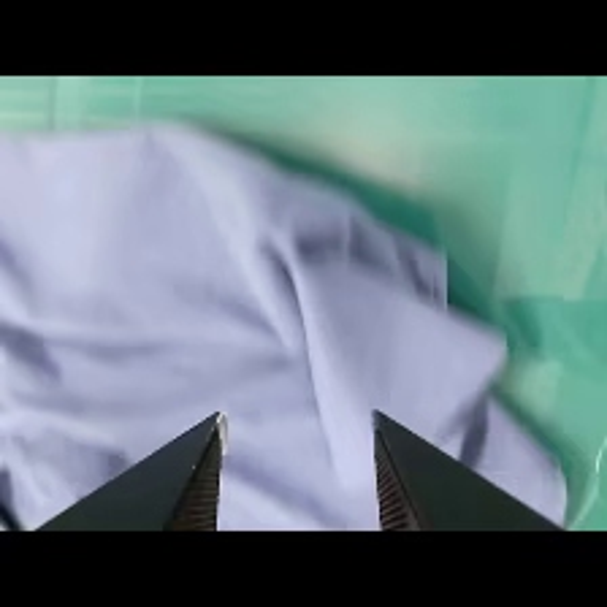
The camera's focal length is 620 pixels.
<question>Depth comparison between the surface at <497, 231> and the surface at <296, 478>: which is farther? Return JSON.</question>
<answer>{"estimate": "surface at <296, 478>"}</answer>
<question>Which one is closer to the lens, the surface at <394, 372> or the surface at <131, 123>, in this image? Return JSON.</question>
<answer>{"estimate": "surface at <394, 372>"}</answer>
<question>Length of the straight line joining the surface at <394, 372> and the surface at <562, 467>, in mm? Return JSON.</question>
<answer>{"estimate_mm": 96}</answer>
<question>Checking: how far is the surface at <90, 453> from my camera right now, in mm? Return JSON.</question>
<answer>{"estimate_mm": 479}</answer>
